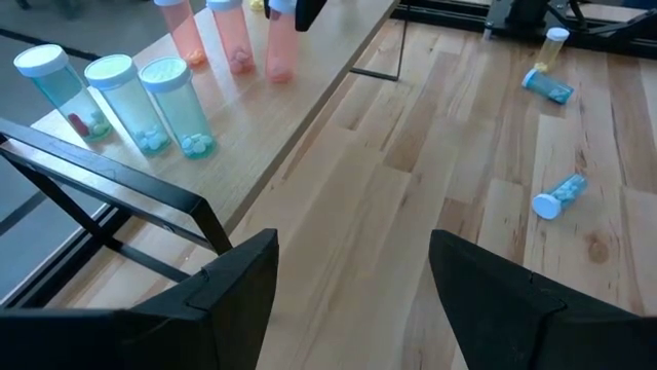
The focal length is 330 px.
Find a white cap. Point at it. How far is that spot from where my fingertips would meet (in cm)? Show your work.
Where the fingertips would meet: at (361, 245), depth ≈ 11.0 cm
White cap: at (165, 75), depth ≈ 19.1 cm
Ahead = object depth - fingertip depth = 19.1 - 11.0 = 8.1 cm
Right of the fingertips ≈ -10.6 cm
Down from the fingertips ≈ -8.4 cm
Distance = √(ahead² + right² + down²) = √(8.1² + (-10.6)² + (-8.4)²) = 15.8 cm
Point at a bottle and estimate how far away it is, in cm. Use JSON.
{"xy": [42, 65], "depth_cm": 19.6}
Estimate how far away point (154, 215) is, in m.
0.195
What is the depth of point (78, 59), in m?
2.257
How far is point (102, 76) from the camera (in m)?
0.182
